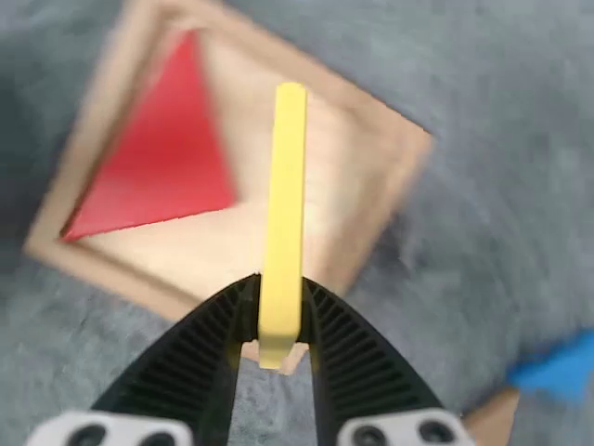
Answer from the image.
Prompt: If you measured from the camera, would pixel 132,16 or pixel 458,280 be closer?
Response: From the camera's viewpoint, the closer of pixel 132,16 and pixel 458,280 is pixel 132,16.

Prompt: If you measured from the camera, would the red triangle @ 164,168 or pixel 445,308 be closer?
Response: From the camera's viewpoint, the closer of the red triangle @ 164,168 and pixel 445,308 is the red triangle @ 164,168.

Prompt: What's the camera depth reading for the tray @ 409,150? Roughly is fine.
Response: In camera coordinates, the tray @ 409,150 has a depth of 17 cm.

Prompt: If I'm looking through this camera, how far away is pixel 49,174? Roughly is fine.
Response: The camera's distance to pixel 49,174 comes out to 17 cm.

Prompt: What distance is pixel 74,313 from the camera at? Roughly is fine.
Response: Seen from the camera, pixel 74,313 lies at a depth of 18 cm.

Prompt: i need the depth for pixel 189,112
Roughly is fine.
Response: The distance between the lens and pixel 189,112 is 16 cm.

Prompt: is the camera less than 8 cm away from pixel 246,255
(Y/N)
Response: N

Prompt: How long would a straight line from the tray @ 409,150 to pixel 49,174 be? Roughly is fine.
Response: The tray @ 409,150 and pixel 49,174 sit about 15 cm from each other.

